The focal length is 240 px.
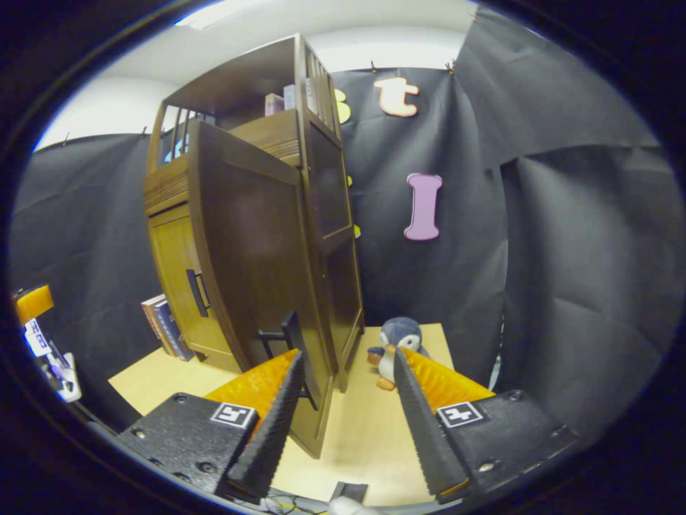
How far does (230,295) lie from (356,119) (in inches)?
38.50

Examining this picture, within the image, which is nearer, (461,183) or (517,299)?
(517,299)

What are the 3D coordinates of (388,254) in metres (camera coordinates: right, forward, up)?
(0.187, 0.927, 0.012)

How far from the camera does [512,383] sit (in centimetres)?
58.3

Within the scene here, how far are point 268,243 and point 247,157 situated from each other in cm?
10.6

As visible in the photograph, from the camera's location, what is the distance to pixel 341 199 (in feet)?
2.018

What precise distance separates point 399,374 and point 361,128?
3.251ft

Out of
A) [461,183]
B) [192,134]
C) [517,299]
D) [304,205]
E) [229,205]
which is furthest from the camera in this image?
[461,183]

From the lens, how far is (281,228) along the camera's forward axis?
0.925 ft

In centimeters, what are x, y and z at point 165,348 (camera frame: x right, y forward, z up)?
(-78.4, 69.6, -44.4)

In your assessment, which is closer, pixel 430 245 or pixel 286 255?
pixel 286 255

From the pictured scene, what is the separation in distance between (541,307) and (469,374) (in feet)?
2.274

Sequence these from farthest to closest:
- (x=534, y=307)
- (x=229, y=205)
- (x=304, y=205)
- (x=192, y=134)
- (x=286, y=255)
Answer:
(x=534, y=307)
(x=304, y=205)
(x=286, y=255)
(x=229, y=205)
(x=192, y=134)

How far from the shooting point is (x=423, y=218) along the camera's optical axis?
870 millimetres

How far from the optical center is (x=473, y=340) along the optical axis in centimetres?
88.8

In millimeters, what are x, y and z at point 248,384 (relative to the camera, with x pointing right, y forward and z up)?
(-50, 95, -75)

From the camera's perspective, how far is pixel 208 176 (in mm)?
132

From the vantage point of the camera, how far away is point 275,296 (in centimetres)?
24.0

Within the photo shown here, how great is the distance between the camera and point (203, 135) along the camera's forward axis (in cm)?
11.9

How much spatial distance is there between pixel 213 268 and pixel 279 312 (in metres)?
0.122

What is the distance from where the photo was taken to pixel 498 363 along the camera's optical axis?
832 millimetres

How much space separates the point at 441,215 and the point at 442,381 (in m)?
0.880

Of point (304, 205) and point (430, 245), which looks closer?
point (304, 205)
